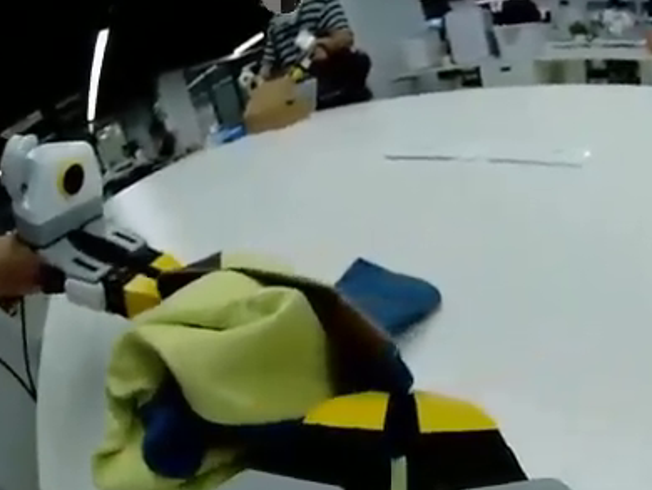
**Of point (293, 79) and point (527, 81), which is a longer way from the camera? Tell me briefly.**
That's point (527, 81).

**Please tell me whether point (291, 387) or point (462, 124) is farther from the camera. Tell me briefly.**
It would be point (462, 124).

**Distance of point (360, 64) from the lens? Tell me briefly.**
I'd estimate 62.4 inches.

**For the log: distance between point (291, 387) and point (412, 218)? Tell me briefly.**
The distance is about 9.2 inches.

